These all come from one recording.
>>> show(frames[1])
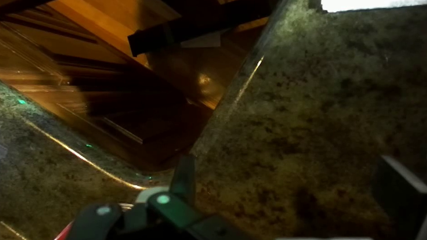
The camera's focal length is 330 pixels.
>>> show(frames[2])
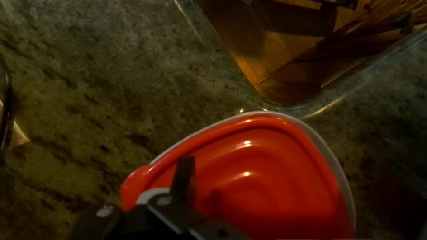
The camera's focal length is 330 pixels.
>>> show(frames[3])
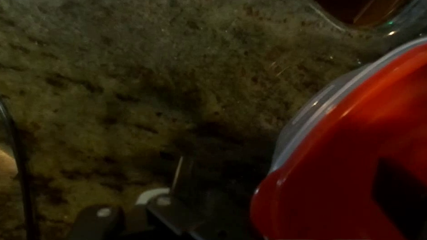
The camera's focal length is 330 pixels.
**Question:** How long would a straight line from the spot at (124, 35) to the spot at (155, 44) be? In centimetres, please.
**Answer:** 2.1 centimeters

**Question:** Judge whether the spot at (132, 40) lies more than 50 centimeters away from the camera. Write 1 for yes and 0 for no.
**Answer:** 0

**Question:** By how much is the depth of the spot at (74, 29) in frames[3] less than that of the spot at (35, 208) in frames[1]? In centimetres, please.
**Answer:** 13.5 centimeters

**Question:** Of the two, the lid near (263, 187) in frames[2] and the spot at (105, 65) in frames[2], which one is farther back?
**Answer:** the spot at (105, 65) in frames[2]

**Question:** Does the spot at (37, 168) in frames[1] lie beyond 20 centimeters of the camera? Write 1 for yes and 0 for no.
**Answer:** 1

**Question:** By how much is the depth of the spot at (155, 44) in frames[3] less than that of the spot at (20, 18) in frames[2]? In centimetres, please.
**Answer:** 9.7 centimeters

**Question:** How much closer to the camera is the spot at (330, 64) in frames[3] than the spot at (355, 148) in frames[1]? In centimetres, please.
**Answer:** 4.0 centimeters

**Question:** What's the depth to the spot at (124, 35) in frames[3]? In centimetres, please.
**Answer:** 22.6 centimeters

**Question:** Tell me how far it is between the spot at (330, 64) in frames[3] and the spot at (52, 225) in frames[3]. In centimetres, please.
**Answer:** 24.9 centimeters

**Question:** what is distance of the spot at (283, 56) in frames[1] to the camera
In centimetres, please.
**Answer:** 29.5 centimeters

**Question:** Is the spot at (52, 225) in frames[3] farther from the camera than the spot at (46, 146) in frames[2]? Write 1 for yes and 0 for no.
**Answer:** 0

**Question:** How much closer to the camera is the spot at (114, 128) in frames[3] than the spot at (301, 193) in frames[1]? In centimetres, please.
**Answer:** 5.9 centimeters

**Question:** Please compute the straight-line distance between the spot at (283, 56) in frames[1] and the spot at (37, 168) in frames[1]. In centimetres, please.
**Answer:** 27.5 centimeters

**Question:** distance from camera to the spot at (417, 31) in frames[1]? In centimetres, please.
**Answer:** 27.4 centimeters

